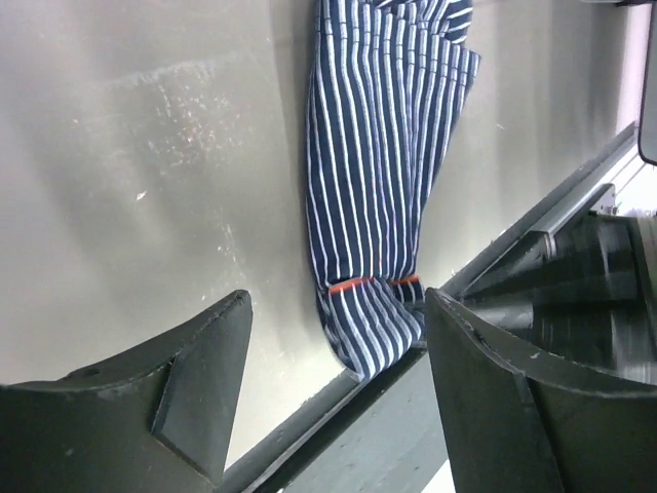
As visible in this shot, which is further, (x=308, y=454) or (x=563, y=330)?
(x=308, y=454)

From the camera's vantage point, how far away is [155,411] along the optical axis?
74 millimetres

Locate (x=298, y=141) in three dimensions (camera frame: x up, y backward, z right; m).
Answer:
(0.052, -0.198, -0.018)

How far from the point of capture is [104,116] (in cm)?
14.3

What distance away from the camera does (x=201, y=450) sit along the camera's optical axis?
97mm

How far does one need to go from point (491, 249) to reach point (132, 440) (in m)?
0.335

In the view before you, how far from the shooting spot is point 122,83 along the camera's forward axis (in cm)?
14.5

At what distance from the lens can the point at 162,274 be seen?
16.6cm

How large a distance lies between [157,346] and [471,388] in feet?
0.244

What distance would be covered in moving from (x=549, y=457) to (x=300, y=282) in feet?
0.531

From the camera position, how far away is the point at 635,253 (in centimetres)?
14.2

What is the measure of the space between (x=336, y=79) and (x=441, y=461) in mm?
309

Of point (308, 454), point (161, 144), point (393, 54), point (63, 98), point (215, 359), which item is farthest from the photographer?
point (308, 454)

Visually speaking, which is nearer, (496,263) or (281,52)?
(281,52)

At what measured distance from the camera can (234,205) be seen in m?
0.182

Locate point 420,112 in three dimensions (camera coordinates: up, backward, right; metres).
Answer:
(0.078, -0.231, 0.050)

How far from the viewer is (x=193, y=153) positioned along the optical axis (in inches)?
6.54

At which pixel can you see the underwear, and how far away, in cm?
[378,154], 20.9 cm
